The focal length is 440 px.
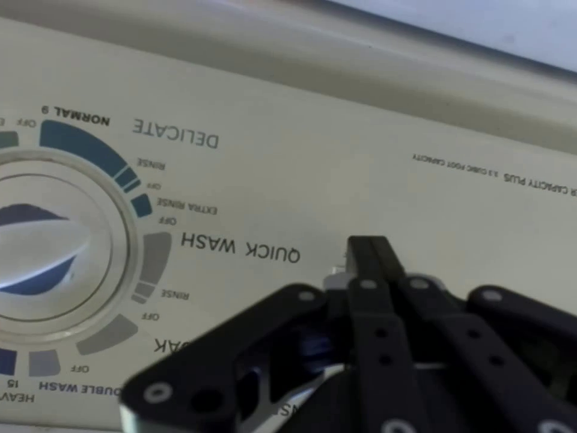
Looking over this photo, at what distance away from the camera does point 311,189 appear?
0.596ft

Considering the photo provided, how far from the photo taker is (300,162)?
0.594 ft

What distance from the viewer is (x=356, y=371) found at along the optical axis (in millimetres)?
85

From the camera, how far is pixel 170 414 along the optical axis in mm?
81

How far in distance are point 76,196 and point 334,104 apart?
0.108 metres

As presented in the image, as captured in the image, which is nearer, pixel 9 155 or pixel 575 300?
pixel 9 155

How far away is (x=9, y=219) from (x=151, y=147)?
54mm

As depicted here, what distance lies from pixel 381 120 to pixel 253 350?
0.415ft

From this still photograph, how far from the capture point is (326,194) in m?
0.183

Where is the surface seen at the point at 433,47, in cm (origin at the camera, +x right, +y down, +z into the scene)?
(6.5, -7.6, 19.9)

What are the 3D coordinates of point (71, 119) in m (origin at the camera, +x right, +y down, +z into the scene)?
(-0.080, -0.036, 0.162)

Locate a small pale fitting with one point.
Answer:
[336,281]

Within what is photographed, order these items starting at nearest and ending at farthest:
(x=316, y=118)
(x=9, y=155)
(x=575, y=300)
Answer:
1. (x=9, y=155)
2. (x=316, y=118)
3. (x=575, y=300)

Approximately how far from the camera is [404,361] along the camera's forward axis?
0.289 ft

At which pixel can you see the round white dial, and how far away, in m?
(27,248), 0.131 m

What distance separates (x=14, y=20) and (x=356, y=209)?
155 millimetres

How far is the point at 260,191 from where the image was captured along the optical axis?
0.177 meters

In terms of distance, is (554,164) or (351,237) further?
(554,164)

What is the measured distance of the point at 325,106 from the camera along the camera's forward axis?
0.185m
